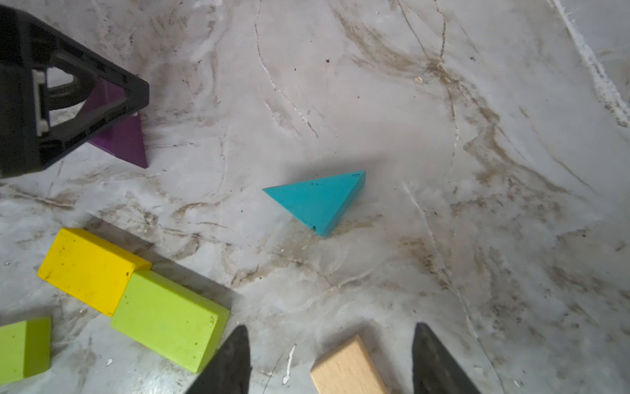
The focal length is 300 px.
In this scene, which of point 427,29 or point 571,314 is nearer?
point 571,314

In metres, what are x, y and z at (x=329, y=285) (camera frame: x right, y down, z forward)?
(0.009, 0.048, 0.177)

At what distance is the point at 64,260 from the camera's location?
193 mm

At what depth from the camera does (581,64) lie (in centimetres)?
17.2

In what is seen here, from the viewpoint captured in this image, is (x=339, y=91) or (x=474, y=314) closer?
(x=474, y=314)

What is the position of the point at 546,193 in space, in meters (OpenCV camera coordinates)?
(0.135, -0.002, 0.164)

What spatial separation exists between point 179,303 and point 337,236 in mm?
96

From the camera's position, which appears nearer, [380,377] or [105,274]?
[380,377]

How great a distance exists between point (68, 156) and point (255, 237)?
156 mm

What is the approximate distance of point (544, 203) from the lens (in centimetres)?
16.3

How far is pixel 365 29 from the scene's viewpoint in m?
0.20

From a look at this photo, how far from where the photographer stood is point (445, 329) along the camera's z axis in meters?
0.16

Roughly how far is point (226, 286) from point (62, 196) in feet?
0.45

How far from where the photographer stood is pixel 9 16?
0.13 m

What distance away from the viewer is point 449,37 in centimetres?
19.1

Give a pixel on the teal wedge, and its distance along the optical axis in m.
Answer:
(321, 199), 0.157 m

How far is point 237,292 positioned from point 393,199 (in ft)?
0.35

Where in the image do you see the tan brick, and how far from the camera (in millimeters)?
(356,391), 153 millimeters

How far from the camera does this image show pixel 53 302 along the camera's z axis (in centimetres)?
20.6
